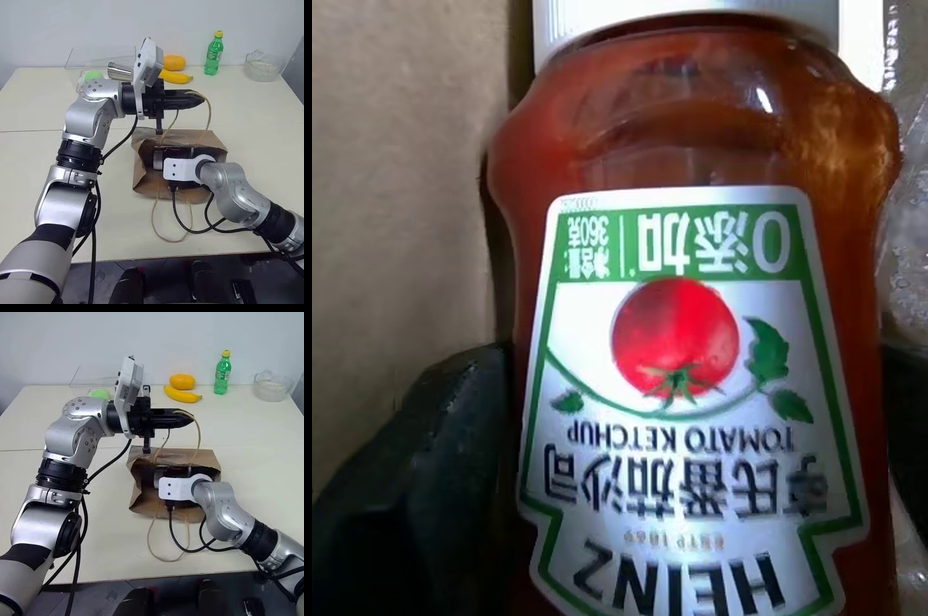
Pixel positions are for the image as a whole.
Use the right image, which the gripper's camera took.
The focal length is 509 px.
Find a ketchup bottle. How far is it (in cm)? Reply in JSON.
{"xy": [693, 372], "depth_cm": 6.9}
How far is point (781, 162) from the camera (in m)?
0.070
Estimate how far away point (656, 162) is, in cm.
7.1
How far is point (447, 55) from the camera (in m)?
0.086
